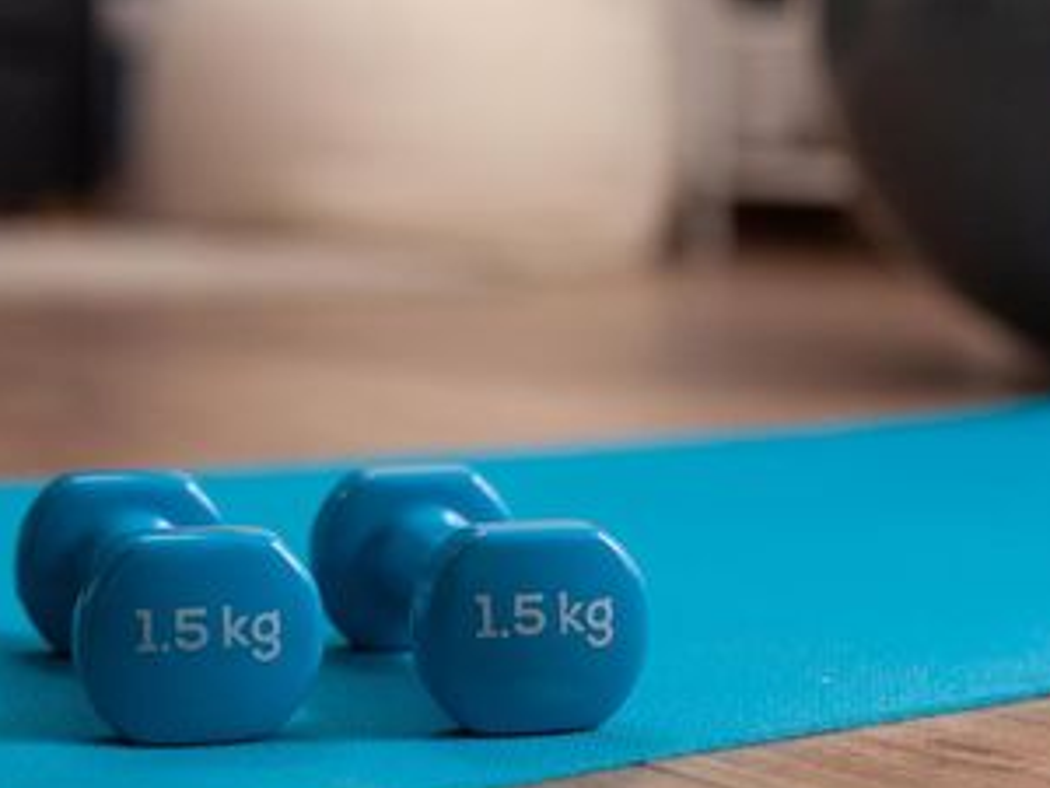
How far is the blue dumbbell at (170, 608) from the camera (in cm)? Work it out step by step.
Endpoints: (18, 602), (321, 602)
Actual size ≈ 11.5 cm
Size in the image = 321 - 18 = 303 px
Focal length ≈ 2870 px
Distance = focal length × actual size / size in the image = 2870 × 11.5 / 303 = 108.9 cm
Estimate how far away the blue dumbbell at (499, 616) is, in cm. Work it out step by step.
Endpoints: (319, 595), (647, 595)
Actual size ≈ 12.7 cm
Size in the image = 647 - 319 = 328 px
Distance = focal length × actual size / size in the image = 2870 × 12.7 / 328 = 111.1 cm
